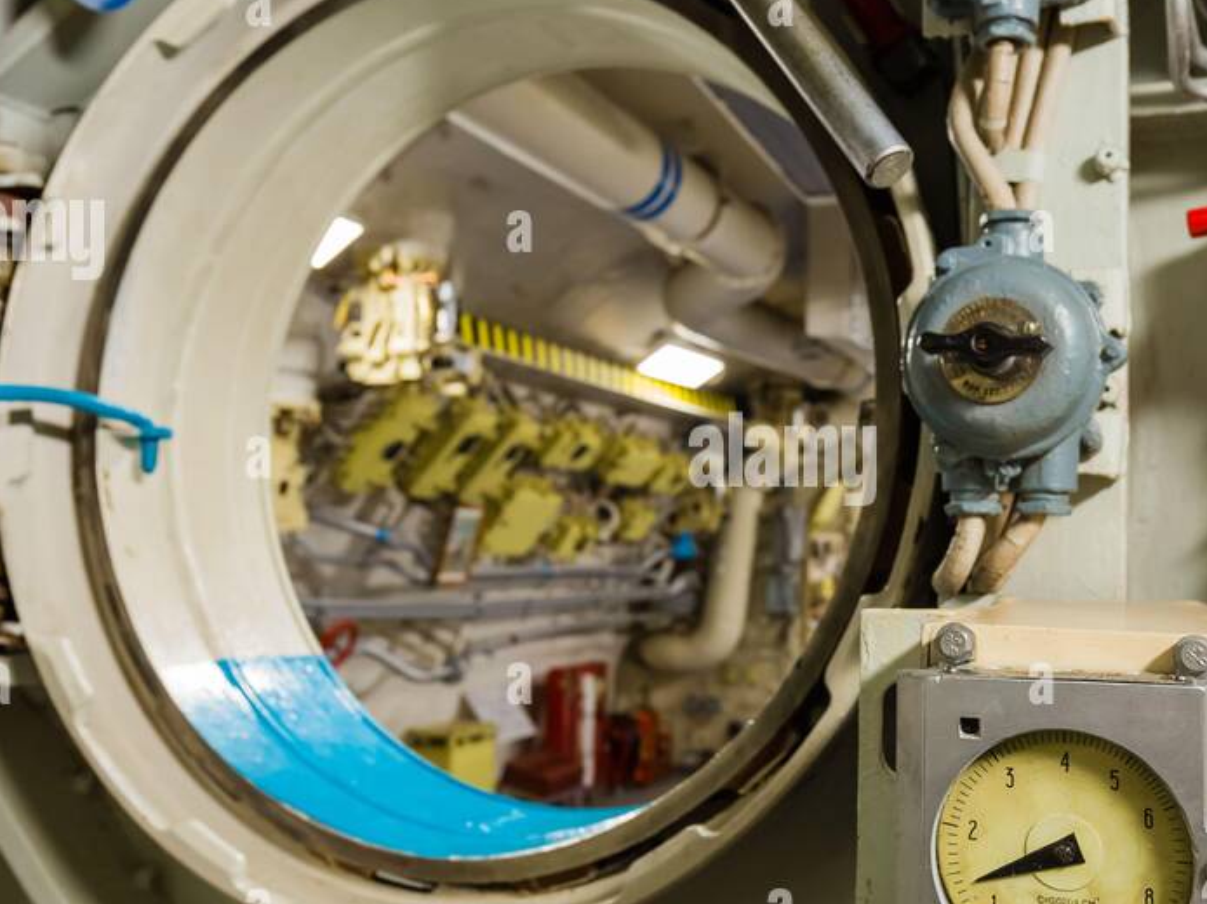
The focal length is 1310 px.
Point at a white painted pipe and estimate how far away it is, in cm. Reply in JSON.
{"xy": [630, 174], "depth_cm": 203.5}
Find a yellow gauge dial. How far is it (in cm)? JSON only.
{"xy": [1063, 857], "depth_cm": 60.6}
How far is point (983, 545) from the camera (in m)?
0.846
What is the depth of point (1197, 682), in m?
0.600
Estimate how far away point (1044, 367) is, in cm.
77.4
